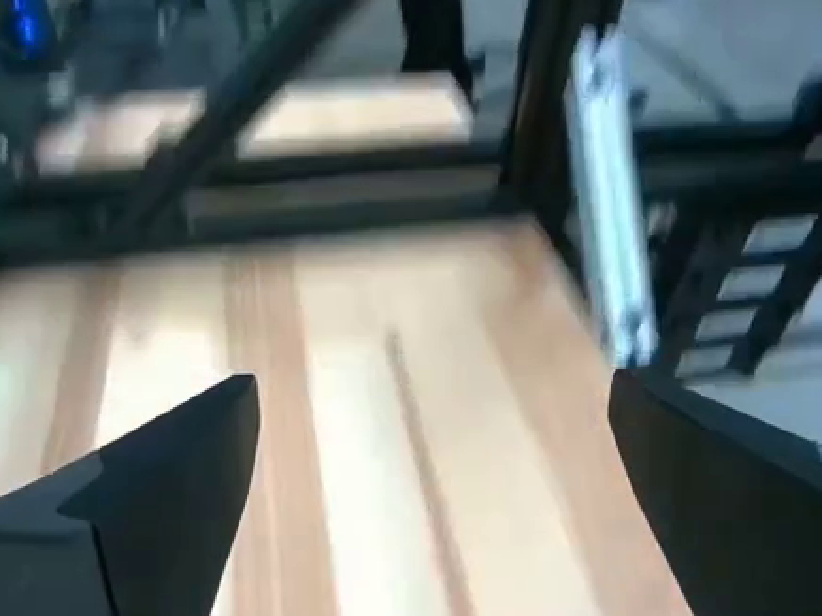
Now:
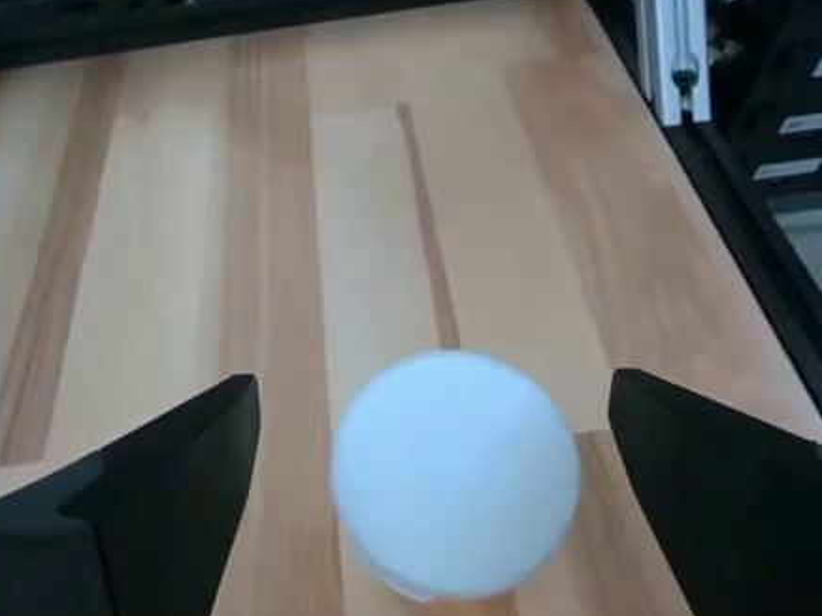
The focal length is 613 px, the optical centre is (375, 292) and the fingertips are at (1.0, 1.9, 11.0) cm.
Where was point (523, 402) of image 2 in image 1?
out of view
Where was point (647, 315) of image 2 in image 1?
[625, 555]
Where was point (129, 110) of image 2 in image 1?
[128, 326]
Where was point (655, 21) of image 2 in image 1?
[602, 271]
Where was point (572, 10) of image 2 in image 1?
[528, 235]
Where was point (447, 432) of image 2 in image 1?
out of view
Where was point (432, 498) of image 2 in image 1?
out of view
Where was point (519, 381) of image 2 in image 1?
out of view
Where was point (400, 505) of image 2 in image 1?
out of view
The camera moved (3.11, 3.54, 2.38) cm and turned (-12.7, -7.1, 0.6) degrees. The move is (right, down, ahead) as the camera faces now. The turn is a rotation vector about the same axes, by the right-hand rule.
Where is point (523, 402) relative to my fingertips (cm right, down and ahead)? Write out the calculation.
In image 1: out of view, so can't triangulate
Estimated depth ≈ 11.2 cm
Right of the camera = (x - centre x) × depth / focal length = (523 - 375) × 11.2 / 613 = 2.7 cm
Down from the camera = (y - centre y) × depth / focal length = (402 - 292) × 11.2 / 613 = 2.0 cm
Offset = (right, down, depth) - fingertips = (2.7, 2.0, 11.2) - (1.0, 1.9, 11.0) = (1.7, 0.1, 0.2) cm
Between the fingers? yes
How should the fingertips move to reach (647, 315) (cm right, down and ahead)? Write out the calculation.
In image 1: (625, 555)
Lens distortion: small
Without the rotation = (625, 555) rotated by (12.7, 7.1, -0.6) degrees = (700, 413)
Parallax in y = 413 - 315 = 98 px
Pixels from centre = 413 - 292 = 121 px
Depth = (focal length × move down - pixels from centre × move ahead) / parallax = (613 × 3.54 - 121 × 2.38) / 98 = (2170.02 - 287.98) / 98 = 1882.04 / 98 = 19.2 cm
Right of the camera = (x - centre x) × depth / focal length = (647 - 375) × 19.2 / 613 = 8.5 cm
Down from the camera = (y - centre y) × depth / focal length = (315 - 292) × 19.2 / 613 = 0.7 cm
Offset = (right, down, depth) - fingertips = (8.5, 0.7, 19.2) - (1.0, 1.9, 11.0) = (7.5, -1.2, 8.2) cm
Between the fingers? no
